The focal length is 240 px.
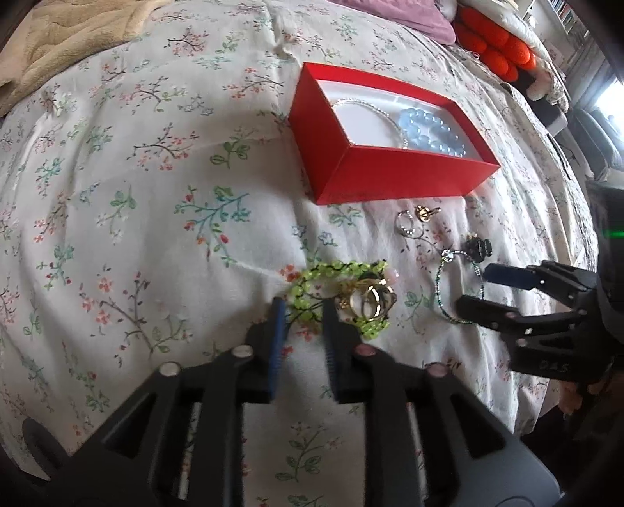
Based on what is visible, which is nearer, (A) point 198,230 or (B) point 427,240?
(A) point 198,230

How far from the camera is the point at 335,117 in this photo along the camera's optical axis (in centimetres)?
11.6

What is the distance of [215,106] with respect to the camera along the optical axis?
0.167 metres

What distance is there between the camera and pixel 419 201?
0.601ft

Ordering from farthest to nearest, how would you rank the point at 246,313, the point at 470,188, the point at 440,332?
the point at 470,188 > the point at 440,332 > the point at 246,313

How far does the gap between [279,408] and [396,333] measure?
0.085 m

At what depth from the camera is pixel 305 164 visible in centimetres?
16.4

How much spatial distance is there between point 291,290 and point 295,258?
0.062ft

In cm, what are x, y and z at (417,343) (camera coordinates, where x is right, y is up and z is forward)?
(7.8, -6.6, 13.9)

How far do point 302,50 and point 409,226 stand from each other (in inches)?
9.82

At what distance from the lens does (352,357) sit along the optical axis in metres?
0.075

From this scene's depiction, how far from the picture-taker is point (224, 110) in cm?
16.6

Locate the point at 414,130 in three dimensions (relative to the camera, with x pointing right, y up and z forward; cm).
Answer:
(9.0, 9.3, 16.1)

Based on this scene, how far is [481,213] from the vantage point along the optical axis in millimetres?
199

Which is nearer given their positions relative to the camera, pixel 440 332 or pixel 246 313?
pixel 246 313

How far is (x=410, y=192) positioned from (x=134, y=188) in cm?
20.4

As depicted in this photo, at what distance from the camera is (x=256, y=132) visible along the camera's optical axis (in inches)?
6.38
